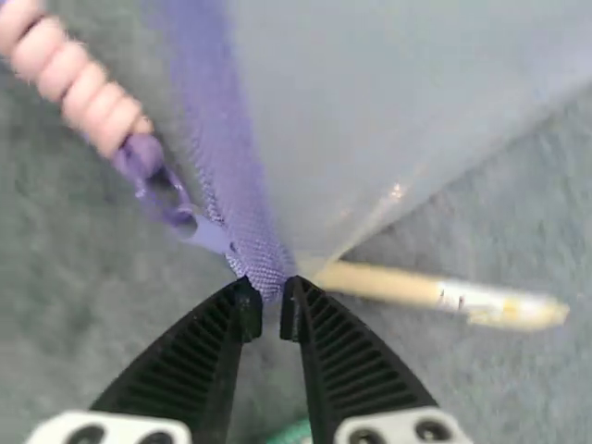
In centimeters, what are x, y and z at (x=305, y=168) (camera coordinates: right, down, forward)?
(0.0, -1.8, 13.8)

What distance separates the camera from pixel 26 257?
0.365 feet

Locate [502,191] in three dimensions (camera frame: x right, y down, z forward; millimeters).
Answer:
(87, -14, 184)

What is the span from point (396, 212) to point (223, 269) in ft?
0.223

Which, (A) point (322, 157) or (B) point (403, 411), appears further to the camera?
(A) point (322, 157)

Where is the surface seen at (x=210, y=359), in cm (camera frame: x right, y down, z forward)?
(-2.1, 3.0, 9.3)

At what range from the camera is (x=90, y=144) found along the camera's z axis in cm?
11.5

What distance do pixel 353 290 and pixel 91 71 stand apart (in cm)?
10.6

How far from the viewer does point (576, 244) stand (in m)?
0.209

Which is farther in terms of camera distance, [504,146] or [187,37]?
[504,146]

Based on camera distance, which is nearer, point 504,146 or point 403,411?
point 403,411

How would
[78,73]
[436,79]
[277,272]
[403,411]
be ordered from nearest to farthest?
[403,411] → [78,73] → [277,272] → [436,79]

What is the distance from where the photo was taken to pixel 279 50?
132mm

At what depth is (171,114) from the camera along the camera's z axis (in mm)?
123

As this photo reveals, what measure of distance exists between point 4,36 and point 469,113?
149 millimetres

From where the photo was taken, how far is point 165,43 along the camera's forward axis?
121mm

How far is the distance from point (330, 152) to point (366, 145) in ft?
0.046

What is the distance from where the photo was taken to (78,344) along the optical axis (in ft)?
0.389

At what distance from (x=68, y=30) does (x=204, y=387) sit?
0.320 feet

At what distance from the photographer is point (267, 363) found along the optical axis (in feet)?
0.472

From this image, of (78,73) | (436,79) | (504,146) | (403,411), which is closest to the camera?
(403,411)

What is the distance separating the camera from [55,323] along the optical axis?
116 millimetres

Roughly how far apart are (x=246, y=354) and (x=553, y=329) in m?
0.159
